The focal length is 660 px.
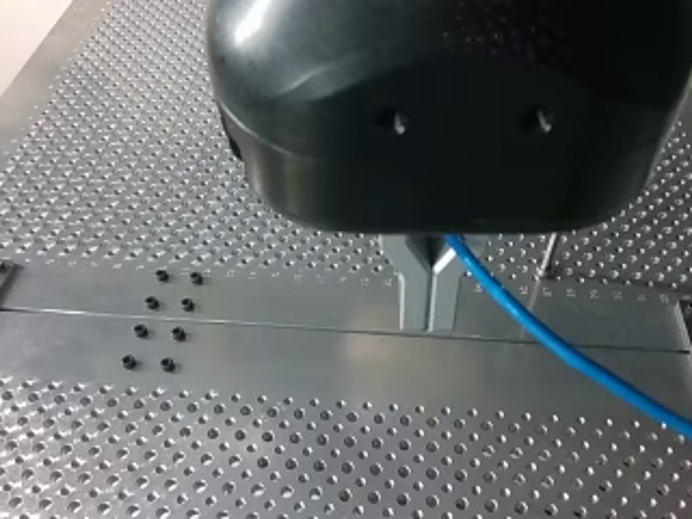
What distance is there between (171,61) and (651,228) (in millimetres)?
581

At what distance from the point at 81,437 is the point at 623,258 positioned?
1.558 ft

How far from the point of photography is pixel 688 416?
0.482m

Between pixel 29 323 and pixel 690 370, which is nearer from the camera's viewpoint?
pixel 690 370

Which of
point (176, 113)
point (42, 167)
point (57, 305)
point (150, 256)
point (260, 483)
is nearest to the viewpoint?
point (260, 483)

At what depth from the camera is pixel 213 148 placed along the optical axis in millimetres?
707

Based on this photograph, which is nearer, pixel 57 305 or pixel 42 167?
pixel 57 305

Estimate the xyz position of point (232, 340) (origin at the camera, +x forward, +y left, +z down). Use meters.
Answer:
(0.538, 0.092, 0.066)

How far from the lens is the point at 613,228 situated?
61.7cm

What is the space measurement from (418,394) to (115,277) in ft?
0.933

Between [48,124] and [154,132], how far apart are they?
0.384 ft

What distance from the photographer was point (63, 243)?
61.6 centimetres

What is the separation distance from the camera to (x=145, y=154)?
0.701 m

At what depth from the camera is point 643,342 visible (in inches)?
20.77

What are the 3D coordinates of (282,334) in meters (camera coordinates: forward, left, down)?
(0.541, 0.052, 0.061)

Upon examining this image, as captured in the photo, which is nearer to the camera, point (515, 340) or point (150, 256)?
point (515, 340)

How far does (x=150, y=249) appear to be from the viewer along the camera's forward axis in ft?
1.997

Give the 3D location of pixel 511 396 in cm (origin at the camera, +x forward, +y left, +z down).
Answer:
(49.6, -12.7, 10.5)

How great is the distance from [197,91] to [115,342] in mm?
353

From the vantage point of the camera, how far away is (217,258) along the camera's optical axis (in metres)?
0.600

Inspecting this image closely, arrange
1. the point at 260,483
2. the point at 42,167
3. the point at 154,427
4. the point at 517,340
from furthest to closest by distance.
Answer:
the point at 42,167 → the point at 517,340 → the point at 154,427 → the point at 260,483

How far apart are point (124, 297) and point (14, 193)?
189 millimetres

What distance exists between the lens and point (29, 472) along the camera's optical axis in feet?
1.537
